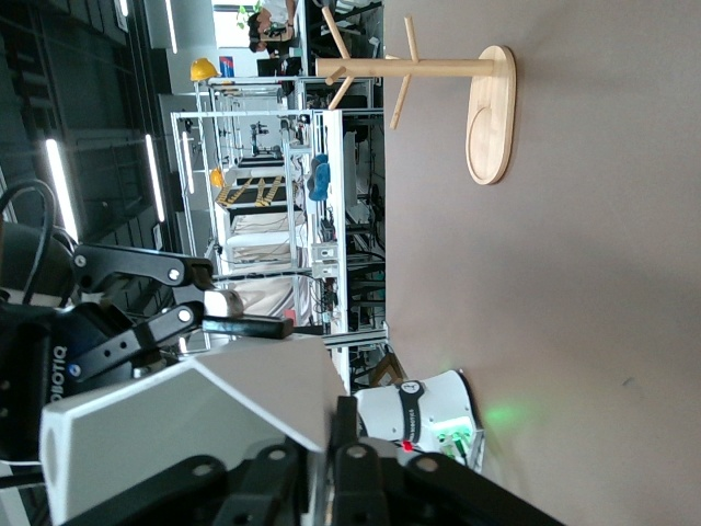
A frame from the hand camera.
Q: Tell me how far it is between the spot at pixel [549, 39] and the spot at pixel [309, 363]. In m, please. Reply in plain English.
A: Roughly 0.593 meters.
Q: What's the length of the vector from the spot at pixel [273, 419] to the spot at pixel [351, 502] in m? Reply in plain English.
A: Estimated: 0.050 meters.
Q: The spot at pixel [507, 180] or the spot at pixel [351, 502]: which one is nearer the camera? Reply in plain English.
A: The spot at pixel [351, 502] is closest.
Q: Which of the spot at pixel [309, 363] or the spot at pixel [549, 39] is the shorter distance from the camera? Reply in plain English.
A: The spot at pixel [309, 363] is the nearer one.
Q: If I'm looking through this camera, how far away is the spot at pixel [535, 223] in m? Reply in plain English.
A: Roughly 0.632 meters.
